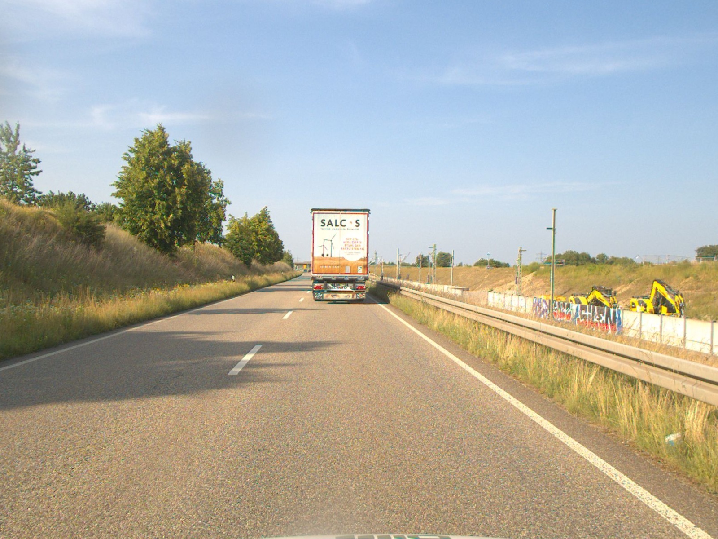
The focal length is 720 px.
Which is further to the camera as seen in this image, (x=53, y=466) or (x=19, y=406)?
(x=19, y=406)

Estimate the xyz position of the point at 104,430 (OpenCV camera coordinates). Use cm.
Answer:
(-246, 148, 698)

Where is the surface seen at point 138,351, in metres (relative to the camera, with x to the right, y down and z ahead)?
(-4.22, 1.49, 13.89)

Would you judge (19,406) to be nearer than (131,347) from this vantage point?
Yes

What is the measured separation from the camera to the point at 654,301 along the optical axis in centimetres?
5765

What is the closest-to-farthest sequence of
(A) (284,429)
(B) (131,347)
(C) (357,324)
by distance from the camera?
(A) (284,429) → (B) (131,347) → (C) (357,324)

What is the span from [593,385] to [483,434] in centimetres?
236

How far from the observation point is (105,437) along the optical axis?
6.69 metres

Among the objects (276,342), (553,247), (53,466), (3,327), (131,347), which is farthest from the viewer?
(553,247)

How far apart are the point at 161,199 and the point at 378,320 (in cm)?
2828

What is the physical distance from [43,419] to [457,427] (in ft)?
13.8

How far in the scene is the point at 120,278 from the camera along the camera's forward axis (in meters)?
32.8

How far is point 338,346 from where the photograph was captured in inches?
579

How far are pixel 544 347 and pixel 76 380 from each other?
22.4 ft

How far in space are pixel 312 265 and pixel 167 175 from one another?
66.2 ft

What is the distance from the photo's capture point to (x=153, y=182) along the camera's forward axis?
46045 mm

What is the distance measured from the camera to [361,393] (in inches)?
360

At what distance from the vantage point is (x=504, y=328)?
530 inches

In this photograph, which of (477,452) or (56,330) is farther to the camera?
(56,330)

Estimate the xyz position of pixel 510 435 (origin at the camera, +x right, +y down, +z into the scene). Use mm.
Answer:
(1421, 1483, 6793)

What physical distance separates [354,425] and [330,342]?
8.32m

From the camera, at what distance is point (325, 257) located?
31.2m

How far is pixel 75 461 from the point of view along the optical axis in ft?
19.0
